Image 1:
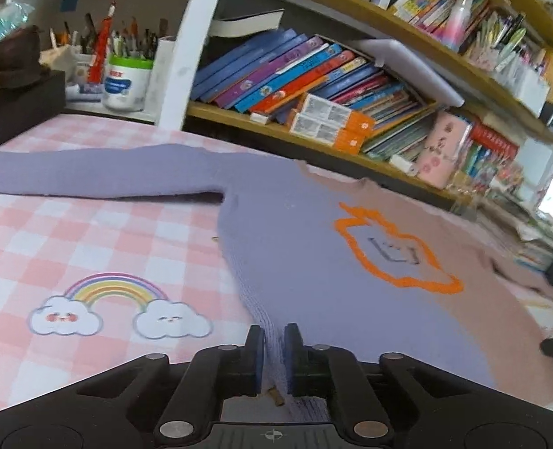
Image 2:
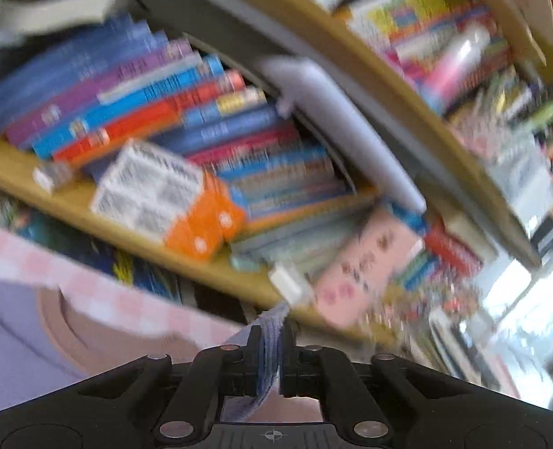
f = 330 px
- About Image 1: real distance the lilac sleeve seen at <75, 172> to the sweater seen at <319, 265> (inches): 9.6
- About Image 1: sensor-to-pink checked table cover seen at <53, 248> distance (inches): 7.3
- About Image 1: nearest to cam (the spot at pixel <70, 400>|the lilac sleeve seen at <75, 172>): spot at pixel <70, 400>
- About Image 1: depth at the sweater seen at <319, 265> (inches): 9.8
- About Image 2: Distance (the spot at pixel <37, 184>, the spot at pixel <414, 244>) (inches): 17.3
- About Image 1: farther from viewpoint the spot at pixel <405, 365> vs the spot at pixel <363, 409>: spot at pixel <405, 365>
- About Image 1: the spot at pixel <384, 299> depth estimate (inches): 9.2
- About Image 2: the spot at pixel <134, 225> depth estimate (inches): 12.5
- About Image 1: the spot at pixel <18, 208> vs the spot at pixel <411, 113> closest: spot at pixel <18, 208>
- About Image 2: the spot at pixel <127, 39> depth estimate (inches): 11.1
